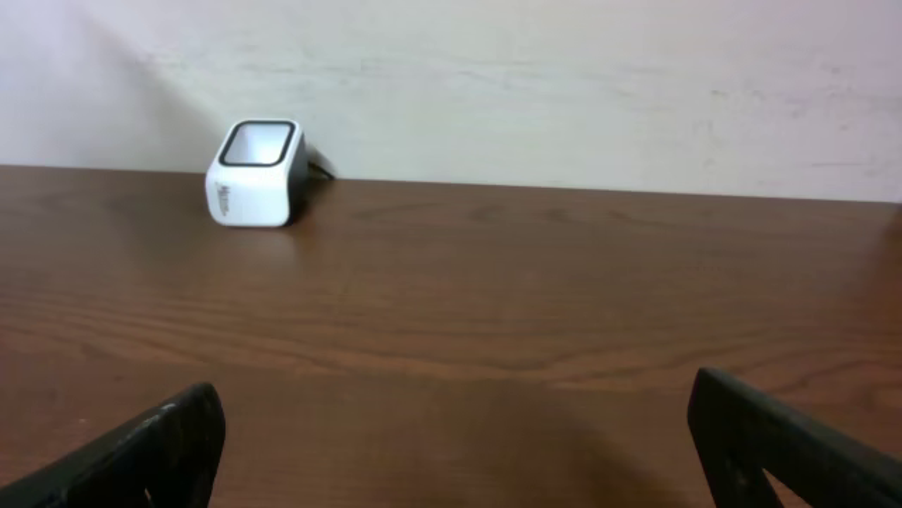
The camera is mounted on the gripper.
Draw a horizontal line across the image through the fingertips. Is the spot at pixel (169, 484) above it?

no

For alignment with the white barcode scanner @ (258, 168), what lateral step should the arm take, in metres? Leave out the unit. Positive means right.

-0.199

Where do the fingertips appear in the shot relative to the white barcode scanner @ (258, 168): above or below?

below

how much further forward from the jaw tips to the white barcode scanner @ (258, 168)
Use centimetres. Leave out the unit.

39.4

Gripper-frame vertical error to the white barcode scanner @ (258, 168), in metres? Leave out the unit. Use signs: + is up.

-0.047

